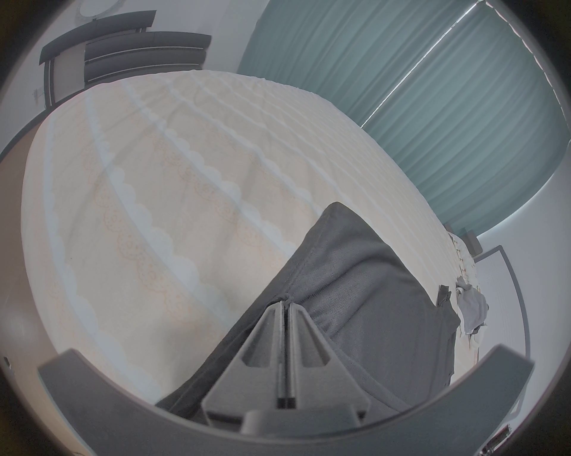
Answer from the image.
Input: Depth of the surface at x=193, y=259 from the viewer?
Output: 10.2 centimeters
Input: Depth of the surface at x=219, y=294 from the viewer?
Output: 10.0 centimeters
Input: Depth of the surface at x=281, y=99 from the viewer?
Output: 40.2 centimeters
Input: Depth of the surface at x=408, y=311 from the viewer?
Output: 17.6 centimeters
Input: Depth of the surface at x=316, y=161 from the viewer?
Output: 26.1 centimeters
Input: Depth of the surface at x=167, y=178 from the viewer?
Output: 11.7 centimeters
